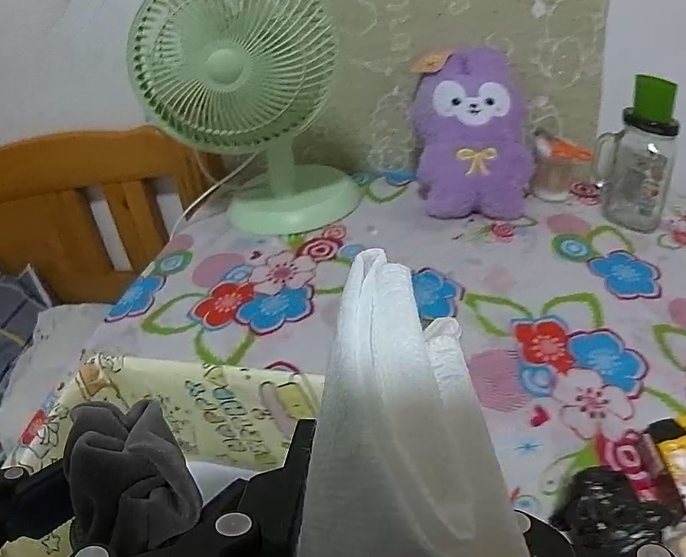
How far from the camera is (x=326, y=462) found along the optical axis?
0.067 m

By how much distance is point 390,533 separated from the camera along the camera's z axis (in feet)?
0.185

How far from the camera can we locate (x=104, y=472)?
0.322 feet

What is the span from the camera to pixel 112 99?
2.193 feet

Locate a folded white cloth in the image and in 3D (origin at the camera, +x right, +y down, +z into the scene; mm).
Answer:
(405, 442), at (8, 22, 61)

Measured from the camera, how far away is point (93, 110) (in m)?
0.683

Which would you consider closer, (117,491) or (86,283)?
(117,491)

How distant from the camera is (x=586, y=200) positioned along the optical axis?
0.558 meters

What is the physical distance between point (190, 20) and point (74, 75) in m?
0.427

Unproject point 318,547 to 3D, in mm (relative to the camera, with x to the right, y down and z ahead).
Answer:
(-4, 41, 64)

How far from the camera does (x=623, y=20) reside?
0.470 meters

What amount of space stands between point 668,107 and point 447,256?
316 mm

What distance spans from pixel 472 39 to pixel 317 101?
254mm

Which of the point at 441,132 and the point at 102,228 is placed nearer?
the point at 441,132

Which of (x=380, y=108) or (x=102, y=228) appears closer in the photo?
(x=380, y=108)

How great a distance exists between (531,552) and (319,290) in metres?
0.389

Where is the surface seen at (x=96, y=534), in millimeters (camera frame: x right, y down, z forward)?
(-63, 62, 92)

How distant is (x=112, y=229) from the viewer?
0.814m
